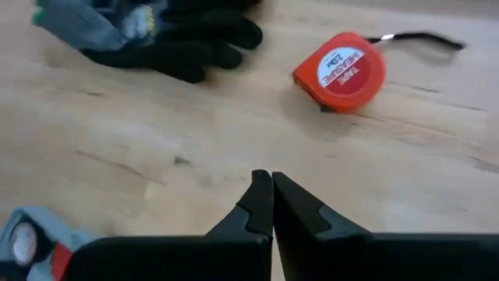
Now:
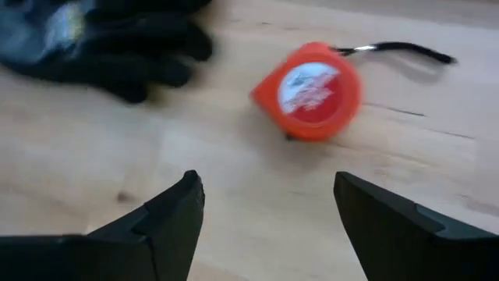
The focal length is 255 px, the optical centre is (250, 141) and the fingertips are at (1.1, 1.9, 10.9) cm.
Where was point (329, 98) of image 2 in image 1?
[358, 75]
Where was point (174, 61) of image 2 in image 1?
[230, 47]
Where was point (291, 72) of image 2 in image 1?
[328, 55]
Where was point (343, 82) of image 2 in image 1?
[370, 63]
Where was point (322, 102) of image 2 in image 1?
[352, 78]
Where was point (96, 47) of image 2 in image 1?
[167, 37]
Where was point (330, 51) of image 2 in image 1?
[361, 38]
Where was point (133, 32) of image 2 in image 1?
[198, 25]
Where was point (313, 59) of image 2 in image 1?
[346, 44]
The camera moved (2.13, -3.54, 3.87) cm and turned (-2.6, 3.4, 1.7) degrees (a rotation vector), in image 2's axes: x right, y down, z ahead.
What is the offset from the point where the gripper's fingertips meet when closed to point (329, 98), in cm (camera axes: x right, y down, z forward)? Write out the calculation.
In image 1: (358, 75)
Lens distortion: small
Without the rotation = (358, 75) rotated by (2.6, -3.4, -1.7) degrees = (340, 61)
Parallax in y = 61 - 98 = -37 px
Pixels from centre = 61 - 141 = -80 px
Depth = (focal length * move down - pixels from centre * move ahead) / parallax = (255 * (-3.54) - (-80) * 3.87) / (-37) = (-902.7 - (-309.6)) / (-37) = -593.1 / (-37) = 16.0 cm
Right of the camera = (x - centre x) * depth / focal length = (329 - 250) * 16.0 / 255 = 5.0 cm
Down from the camera = (y - centre y) * depth / focal length = (98 - 141) * 16.0 / 255 = -2.7 cm
From the fingertips = (right, down, depth) - fingertips = (5.0, -2.7, 16.0) - (1.1, 1.9, 10.9) = (3.9, -4.6, 5.1) cm
If I closed now, would that point be between the fingertips? no
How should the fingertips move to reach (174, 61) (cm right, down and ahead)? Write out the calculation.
In image 1: (230, 47)
Lens distortion: small
Without the rotation = (230, 47) rotated by (2.6, -3.4, -1.7) degrees = (211, 34)
Parallax in x = 211 - 174 = 37 px
Pixels from centre = 211 - 250 = -39 px
Depth = (focal length * move right - pixels from centre * move ahead) / parallax = (255 * 2.13 - (-39) * 3.87) / 37 = (543.15 - (-150.93)) / 37 = 694.08 / 37 = 18.8 cm
Right of the camera = (x - centre x) * depth / focal length = (174 - 250) * 18.8 / 255 = -5.6 cm
Down from the camera = (y - centre y) * depth / focal length = (61 - 141) * 18.8 / 255 = -5.9 cm
From the fingertips = (right, down, depth) - fingertips = (-5.6, -5.9, 18.8) - (1.1, 1.9, 10.9) = (-6.7, -7.8, 7.9) cm
If I closed now, would that point be between the fingertips? no
